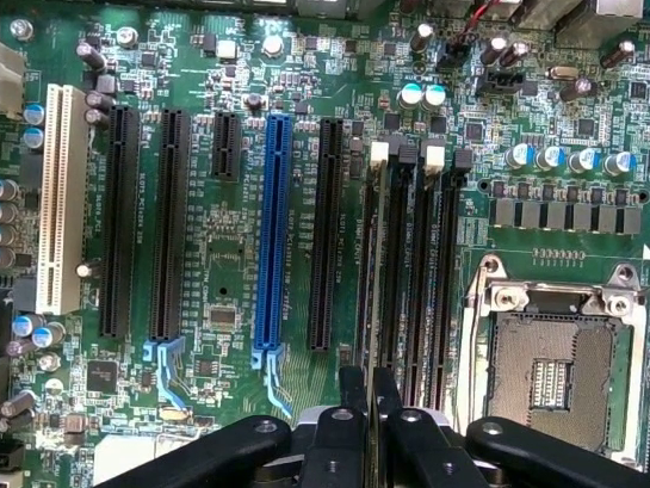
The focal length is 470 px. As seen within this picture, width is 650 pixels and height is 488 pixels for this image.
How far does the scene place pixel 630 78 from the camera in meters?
0.190

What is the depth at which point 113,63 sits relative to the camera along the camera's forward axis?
18.8 centimetres

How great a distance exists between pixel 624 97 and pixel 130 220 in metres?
0.206

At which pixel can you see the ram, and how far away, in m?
(366, 316), 0.189 m

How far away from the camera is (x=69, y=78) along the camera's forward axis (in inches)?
7.42

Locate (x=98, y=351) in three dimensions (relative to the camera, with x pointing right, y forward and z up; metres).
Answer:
(-0.092, 0.190, -0.044)

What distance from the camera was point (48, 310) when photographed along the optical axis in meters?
0.175

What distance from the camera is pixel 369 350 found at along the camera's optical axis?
18.6cm

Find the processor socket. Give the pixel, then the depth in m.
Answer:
(551, 375), 0.189 m

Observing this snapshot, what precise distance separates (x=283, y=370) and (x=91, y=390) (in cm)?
7.9

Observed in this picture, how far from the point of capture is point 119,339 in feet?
0.625

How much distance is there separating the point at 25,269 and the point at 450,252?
0.561ft

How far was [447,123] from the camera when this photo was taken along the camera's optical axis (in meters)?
0.190

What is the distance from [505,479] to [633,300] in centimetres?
13.1

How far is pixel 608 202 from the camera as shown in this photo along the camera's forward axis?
19.0cm

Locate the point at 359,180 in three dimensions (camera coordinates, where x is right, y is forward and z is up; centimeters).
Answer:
(1.4, 19.0, 2.5)
